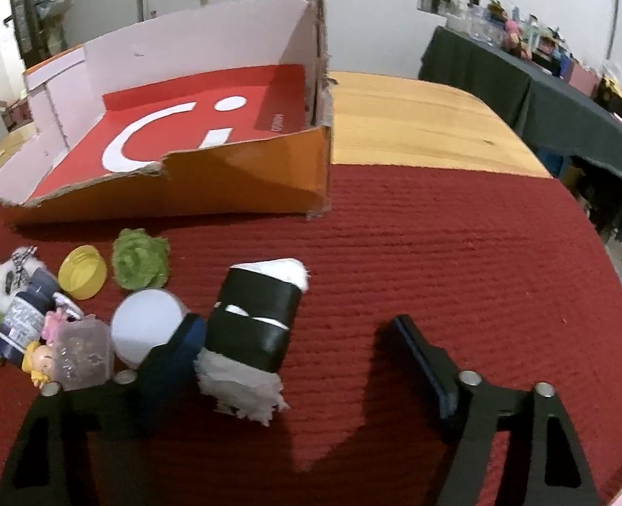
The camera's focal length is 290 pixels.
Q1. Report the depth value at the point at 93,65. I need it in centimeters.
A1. 22.9 cm

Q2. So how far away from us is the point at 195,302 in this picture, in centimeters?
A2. 13.1 cm

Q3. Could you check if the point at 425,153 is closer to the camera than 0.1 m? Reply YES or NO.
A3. NO

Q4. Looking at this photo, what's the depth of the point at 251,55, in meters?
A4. 0.264 m

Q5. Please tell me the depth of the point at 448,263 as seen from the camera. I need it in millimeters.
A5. 151 mm

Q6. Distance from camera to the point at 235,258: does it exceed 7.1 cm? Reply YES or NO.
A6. YES

